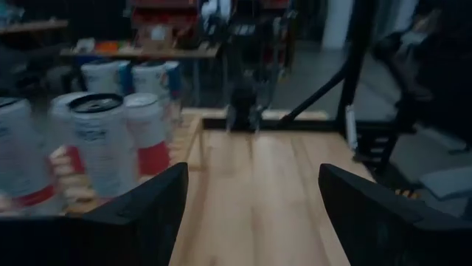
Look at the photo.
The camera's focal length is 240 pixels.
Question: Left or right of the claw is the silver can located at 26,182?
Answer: left

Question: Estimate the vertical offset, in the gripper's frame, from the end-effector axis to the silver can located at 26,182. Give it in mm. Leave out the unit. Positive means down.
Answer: 90

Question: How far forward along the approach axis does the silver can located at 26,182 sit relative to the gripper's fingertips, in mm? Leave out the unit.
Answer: 143

